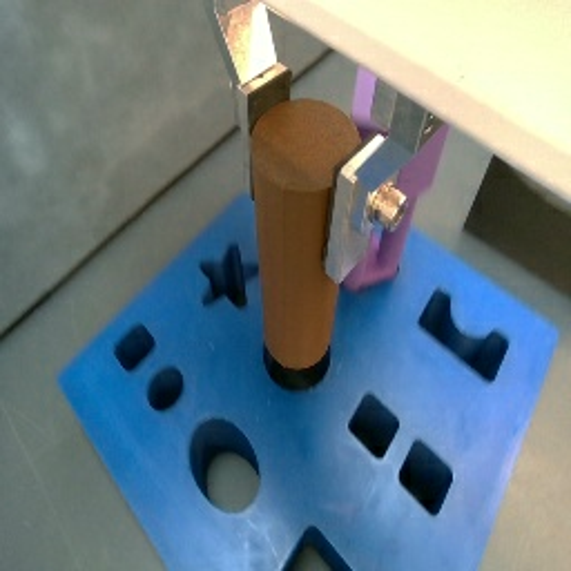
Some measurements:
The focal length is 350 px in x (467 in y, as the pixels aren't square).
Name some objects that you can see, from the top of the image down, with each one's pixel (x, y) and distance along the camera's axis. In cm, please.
- purple plastic part: [384, 250], 22.8 cm
- blue board with holes: [402, 458], 18.9 cm

